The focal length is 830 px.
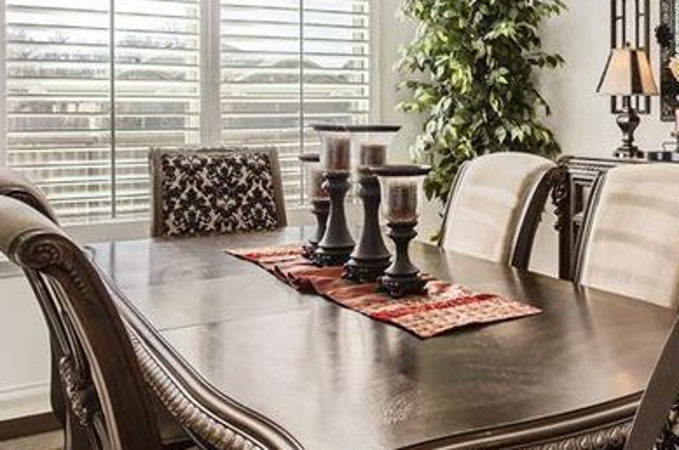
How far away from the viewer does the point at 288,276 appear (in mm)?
2219

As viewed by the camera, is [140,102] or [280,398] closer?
[280,398]

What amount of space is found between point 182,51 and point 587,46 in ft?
6.72

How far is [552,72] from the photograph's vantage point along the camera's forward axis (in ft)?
14.7

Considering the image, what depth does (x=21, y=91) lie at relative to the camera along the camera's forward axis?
12.6 ft

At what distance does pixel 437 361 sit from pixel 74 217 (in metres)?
2.89

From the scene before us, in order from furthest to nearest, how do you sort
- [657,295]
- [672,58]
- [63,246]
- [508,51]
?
[508,51] → [672,58] → [657,295] → [63,246]

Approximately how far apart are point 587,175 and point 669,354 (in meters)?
2.79

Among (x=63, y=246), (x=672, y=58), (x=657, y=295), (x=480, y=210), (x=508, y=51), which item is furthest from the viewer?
(x=508, y=51)

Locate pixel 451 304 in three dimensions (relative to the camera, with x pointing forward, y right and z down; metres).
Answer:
(1.87, 0.25, 0.17)

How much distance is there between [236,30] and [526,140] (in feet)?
5.11

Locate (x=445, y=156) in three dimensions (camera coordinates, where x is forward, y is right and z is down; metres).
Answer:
(4.38, 0.57, -0.36)

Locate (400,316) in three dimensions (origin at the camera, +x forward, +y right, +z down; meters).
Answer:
(1.77, 0.13, 0.19)

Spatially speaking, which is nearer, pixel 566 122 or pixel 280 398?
pixel 280 398

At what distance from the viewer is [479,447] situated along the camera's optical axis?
114cm

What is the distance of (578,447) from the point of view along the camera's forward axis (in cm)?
119

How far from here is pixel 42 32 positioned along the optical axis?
12.6 ft

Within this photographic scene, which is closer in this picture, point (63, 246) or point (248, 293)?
point (63, 246)

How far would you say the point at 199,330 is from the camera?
5.83 ft

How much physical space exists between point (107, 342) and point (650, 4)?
323cm

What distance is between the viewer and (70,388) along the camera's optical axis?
176cm

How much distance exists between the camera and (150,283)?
228cm

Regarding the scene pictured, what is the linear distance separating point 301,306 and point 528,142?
256cm
